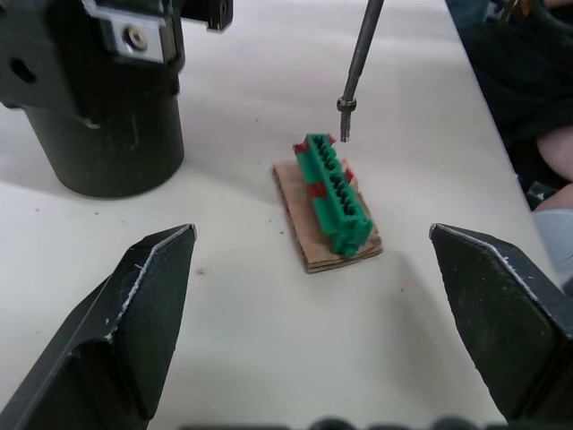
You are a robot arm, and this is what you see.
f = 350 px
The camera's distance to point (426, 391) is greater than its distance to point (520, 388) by 24 millimetres.
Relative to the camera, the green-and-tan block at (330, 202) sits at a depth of 107 millimetres.
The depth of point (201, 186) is 135 millimetres.
